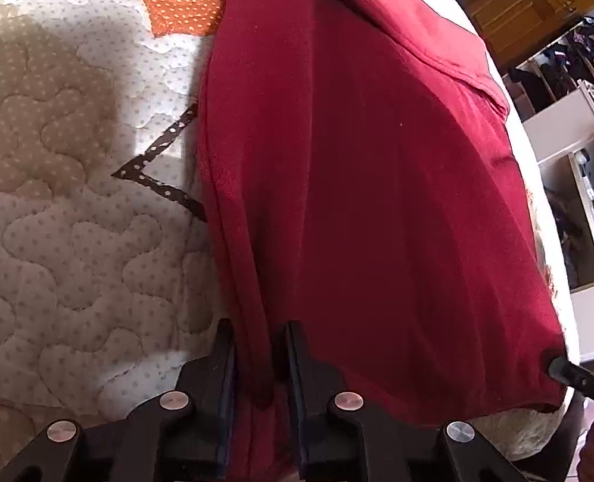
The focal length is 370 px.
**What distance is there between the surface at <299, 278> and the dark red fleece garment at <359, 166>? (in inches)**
Looks like 3.0 in.

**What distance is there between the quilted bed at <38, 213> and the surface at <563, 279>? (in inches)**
Looks like 21.9 in.

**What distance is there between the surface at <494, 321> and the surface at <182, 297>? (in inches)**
Looks like 7.4 in.

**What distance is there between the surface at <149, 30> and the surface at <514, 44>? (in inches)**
Looks like 112.5 in.

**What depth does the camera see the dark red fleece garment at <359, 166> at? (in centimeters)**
Estimated at 19.3 cm.

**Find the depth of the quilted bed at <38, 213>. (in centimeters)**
I'd estimate 11.4 cm.

